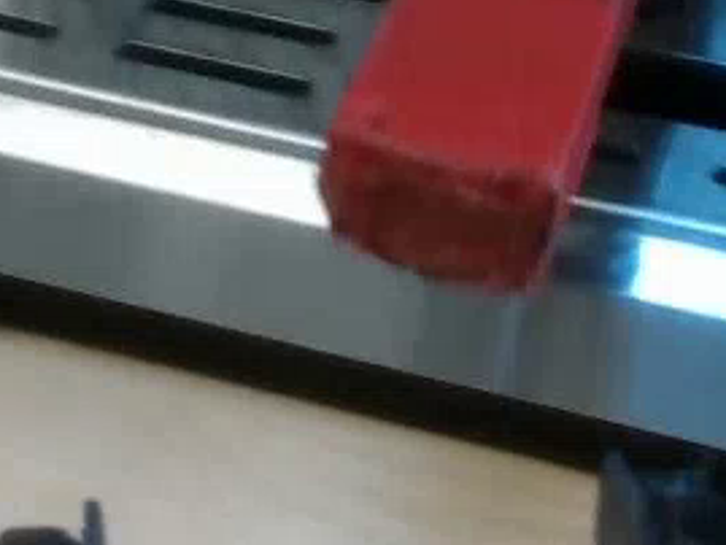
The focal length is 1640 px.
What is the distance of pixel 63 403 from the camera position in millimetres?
319

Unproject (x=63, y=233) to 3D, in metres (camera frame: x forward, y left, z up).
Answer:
(0.294, 0.054, 0.007)

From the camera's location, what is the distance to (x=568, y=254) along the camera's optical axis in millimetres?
277

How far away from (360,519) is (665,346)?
0.067m

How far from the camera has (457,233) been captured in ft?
0.508

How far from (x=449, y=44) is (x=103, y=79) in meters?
0.145

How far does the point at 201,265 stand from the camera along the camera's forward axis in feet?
0.951

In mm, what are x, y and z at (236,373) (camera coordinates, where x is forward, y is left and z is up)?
(326, 25, -20)

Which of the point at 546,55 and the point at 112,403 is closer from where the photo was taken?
the point at 546,55

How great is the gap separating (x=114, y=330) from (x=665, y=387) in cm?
11.6

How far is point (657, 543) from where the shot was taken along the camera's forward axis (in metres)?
0.113

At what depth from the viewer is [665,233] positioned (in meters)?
0.276

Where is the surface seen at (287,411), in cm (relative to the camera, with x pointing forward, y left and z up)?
(32.0, 1.5, -2.7)

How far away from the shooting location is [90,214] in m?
0.291

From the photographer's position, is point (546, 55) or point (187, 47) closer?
point (546, 55)

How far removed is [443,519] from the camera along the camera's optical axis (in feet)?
0.995

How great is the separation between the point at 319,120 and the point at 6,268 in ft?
0.211

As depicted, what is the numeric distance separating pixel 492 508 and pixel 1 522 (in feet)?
0.296

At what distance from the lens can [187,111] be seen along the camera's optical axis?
0.964 feet

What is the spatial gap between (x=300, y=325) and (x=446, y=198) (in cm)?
13.9
